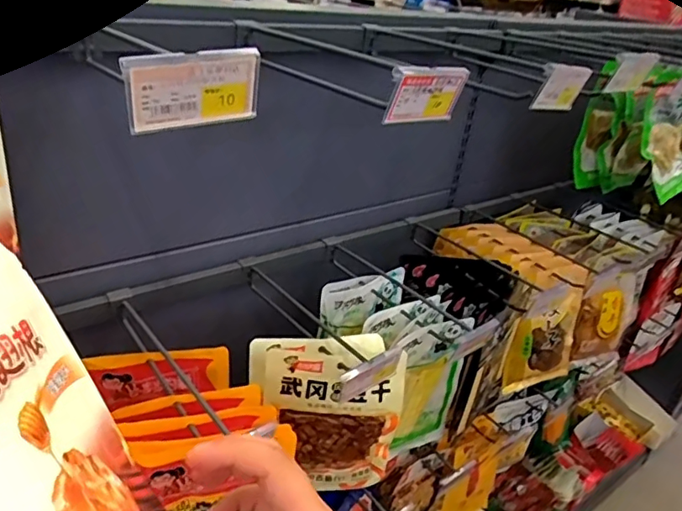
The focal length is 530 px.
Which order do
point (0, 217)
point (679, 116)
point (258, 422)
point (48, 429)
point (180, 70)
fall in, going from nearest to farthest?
point (48, 429) < point (180, 70) < point (0, 217) < point (258, 422) < point (679, 116)

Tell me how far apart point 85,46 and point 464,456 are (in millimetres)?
861

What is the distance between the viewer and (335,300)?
77.1cm

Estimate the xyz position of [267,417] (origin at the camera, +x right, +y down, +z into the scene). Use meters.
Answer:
(-0.079, 0.175, 0.578)

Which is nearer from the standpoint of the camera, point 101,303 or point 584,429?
point 101,303

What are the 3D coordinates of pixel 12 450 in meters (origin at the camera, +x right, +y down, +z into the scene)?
(-0.139, 0.083, 0.226)

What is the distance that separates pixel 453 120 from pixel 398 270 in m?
0.277

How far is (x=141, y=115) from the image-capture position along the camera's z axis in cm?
31.0

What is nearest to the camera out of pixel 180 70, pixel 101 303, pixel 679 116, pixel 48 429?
pixel 48 429

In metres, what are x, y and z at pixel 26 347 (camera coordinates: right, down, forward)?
(-0.159, 0.046, 0.270)

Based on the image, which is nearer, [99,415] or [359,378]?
[99,415]

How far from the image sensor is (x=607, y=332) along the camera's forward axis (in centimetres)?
103.4

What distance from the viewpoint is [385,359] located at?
0.585 metres

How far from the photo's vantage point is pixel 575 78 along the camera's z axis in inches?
19.93

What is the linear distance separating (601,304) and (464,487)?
434mm

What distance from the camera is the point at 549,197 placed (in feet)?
4.032

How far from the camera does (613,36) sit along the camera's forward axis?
102.5cm

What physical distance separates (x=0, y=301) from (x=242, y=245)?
0.496 meters

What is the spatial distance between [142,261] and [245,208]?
154 mm

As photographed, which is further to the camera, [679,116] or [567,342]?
[567,342]

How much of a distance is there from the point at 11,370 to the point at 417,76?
31.9 centimetres

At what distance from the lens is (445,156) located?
92.2cm

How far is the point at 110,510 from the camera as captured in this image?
0.265 meters
